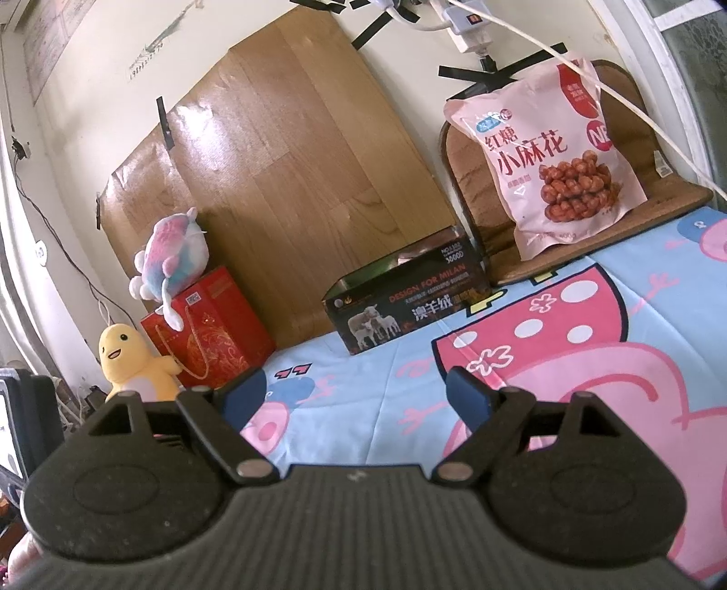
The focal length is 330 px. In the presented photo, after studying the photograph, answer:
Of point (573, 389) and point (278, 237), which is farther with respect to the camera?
point (278, 237)

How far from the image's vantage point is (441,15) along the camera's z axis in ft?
1.087

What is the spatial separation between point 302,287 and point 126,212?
475 mm

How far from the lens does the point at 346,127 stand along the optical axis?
1.533ft

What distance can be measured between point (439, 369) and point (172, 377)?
1.753ft

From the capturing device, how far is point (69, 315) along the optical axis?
0.664 meters

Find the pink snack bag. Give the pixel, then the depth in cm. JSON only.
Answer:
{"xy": [552, 159], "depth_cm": 33.2}

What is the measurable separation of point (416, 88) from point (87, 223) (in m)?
0.885

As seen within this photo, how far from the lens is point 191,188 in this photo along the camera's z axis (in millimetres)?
586

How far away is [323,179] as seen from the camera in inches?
20.20

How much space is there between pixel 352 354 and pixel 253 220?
1.011 feet

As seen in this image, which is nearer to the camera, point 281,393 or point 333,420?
point 333,420

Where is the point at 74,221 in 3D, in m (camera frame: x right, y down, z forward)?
(-0.817, -0.203, 0.722)

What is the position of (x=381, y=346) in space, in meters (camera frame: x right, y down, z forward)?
(0.034, 0.069, 0.420)

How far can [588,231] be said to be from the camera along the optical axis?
0.348 metres

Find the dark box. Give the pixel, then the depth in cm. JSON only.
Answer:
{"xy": [405, 302], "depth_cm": 40.5}

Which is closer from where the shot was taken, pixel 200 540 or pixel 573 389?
pixel 200 540

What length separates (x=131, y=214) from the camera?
64.5 cm

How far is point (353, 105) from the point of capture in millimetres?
451
